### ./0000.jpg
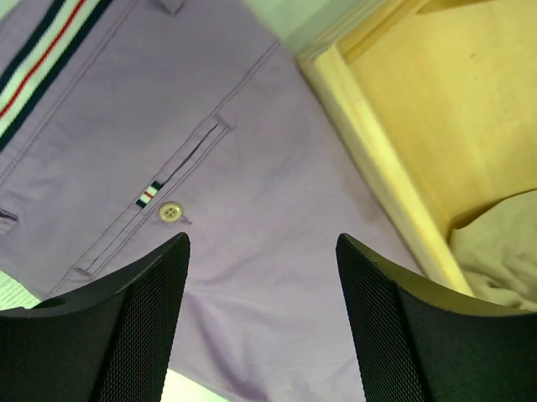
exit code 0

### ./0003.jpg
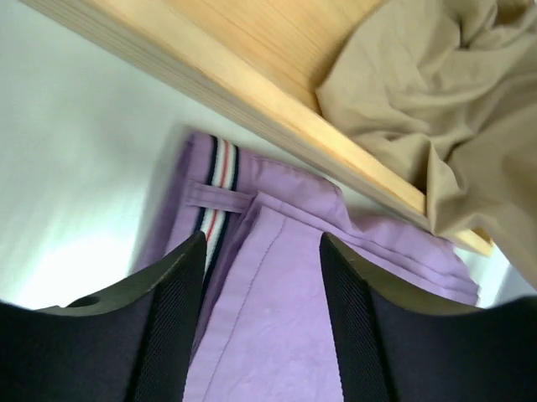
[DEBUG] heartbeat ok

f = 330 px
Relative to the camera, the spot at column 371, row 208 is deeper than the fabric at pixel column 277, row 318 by 7.3 centimetres.
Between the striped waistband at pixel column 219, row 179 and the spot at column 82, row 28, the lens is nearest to the spot at column 82, row 28.
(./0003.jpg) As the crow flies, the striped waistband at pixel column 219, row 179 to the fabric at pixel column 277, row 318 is 10.6 centimetres.
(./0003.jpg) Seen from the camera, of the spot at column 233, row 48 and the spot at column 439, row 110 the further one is the spot at column 439, row 110.
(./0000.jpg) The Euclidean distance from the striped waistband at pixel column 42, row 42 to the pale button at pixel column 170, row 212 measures 11.6 centimetres.
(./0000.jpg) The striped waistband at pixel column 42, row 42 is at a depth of 17.1 centimetres.
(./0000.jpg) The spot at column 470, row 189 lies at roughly 30.9 centimetres from the camera.
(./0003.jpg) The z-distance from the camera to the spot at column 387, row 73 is 25.9 centimetres.
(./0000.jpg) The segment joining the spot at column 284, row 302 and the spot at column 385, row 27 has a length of 21.1 centimetres.
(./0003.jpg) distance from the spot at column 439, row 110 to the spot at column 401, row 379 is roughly 27.9 centimetres
